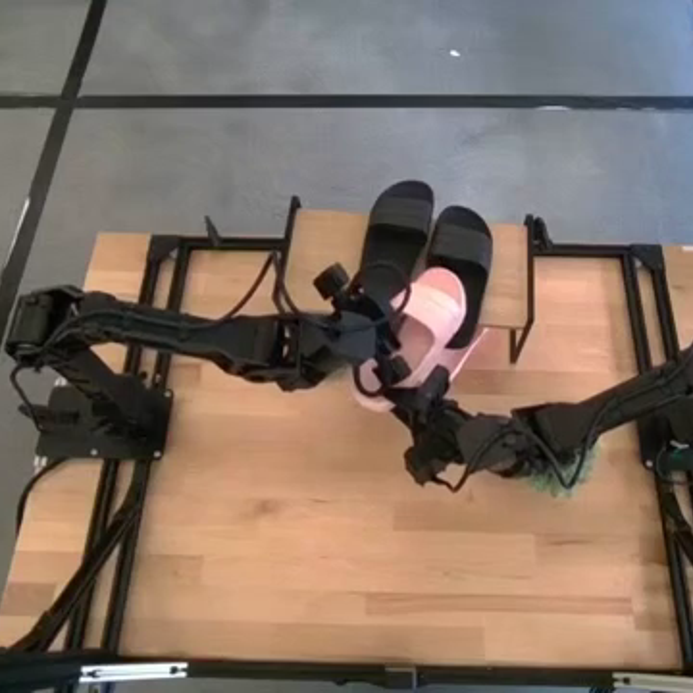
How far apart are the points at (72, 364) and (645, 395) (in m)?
0.687
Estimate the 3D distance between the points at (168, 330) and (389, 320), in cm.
26.3
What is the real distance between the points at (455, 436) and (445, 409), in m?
0.040
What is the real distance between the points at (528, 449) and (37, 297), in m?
0.596
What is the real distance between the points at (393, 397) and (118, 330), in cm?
36.0
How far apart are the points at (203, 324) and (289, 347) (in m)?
0.103
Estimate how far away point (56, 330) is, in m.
0.696
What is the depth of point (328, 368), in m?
0.729
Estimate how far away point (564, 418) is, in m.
0.750
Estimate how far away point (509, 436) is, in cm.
70.0
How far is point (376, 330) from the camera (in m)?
0.776
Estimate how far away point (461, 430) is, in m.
0.792
